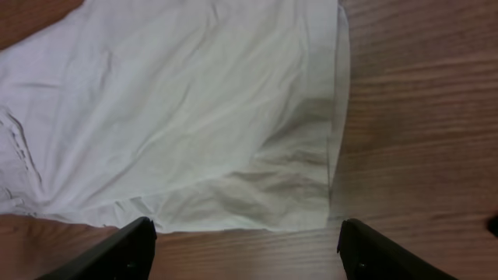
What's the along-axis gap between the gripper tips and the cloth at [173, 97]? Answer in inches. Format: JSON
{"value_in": 9.1}

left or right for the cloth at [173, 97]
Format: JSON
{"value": "left"}

